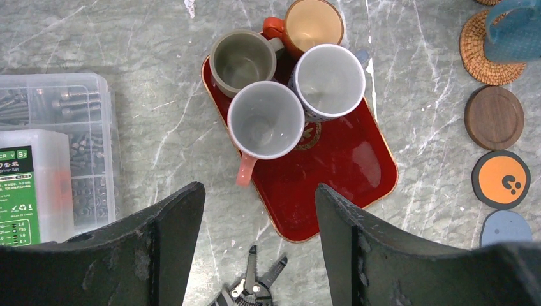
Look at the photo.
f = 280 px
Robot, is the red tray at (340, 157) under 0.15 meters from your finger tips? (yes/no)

No.

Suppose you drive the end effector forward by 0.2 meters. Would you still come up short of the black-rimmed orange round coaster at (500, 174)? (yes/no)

No.

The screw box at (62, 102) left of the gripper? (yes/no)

Yes.

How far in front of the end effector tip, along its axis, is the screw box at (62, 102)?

Approx. 0.122 meters.

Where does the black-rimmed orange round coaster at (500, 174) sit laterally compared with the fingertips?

Right: 0.326 meters.

